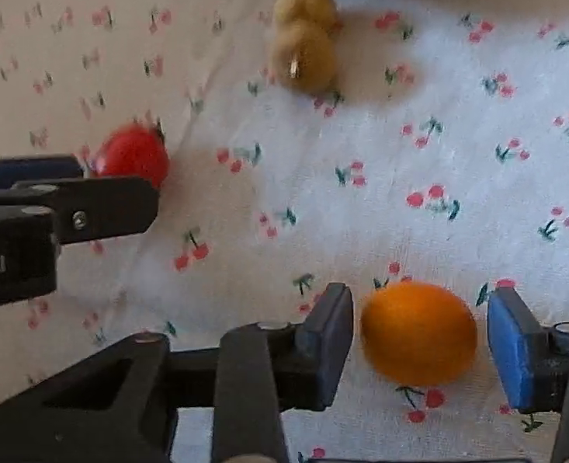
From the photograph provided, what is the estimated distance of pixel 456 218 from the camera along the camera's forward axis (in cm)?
20.0

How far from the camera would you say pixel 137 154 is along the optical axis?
223 millimetres

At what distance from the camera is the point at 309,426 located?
18.8 cm

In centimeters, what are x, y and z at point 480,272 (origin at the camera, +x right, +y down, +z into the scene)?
(6.6, 1.5, 19.0)

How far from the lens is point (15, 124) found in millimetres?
281

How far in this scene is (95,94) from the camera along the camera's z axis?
0.898 feet

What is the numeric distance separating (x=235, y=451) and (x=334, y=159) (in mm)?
168

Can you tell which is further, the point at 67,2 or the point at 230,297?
the point at 67,2

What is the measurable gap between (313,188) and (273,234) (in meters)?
0.024

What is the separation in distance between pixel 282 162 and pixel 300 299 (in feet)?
0.186

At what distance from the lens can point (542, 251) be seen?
0.186m

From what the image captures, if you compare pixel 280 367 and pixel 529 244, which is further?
pixel 529 244

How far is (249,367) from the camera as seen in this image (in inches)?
3.45

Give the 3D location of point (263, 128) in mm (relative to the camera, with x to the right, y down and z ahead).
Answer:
(-9, -42, 239)

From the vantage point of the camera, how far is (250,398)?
7.9 cm

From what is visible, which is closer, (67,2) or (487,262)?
(487,262)

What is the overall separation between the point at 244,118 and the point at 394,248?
8.8 centimetres

